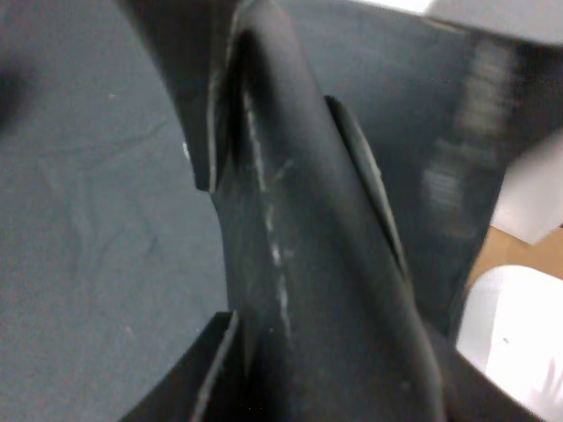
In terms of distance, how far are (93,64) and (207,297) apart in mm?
208

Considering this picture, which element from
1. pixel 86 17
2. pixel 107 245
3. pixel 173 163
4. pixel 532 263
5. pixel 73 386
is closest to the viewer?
pixel 73 386

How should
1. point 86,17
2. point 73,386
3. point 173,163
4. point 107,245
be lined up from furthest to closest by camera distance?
point 86,17
point 173,163
point 107,245
point 73,386

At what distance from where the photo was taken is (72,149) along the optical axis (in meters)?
0.41

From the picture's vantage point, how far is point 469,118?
0.45 metres

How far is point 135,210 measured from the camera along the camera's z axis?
15.36 inches

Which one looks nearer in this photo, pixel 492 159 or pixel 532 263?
pixel 492 159

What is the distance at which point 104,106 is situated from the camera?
1.385 feet

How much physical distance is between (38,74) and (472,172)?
0.34m

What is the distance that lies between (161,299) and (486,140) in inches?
10.91

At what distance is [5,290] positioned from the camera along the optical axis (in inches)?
14.13

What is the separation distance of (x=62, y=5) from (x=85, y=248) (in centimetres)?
21.5

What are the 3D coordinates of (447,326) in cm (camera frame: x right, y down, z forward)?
(11.1, 7.8, 37.7)

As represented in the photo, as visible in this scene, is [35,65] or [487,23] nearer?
[35,65]

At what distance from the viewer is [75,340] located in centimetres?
35.1

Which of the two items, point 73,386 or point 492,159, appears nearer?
point 73,386

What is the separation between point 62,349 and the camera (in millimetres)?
348

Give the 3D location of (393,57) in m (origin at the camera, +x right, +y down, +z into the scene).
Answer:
(0.094, -0.129, 0.468)

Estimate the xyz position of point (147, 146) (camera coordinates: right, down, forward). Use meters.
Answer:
(-0.099, -0.047, 0.412)

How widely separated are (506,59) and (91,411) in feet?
1.37

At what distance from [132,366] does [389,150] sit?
240mm

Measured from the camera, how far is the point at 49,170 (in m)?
0.40

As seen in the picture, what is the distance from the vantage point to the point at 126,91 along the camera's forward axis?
0.43 metres
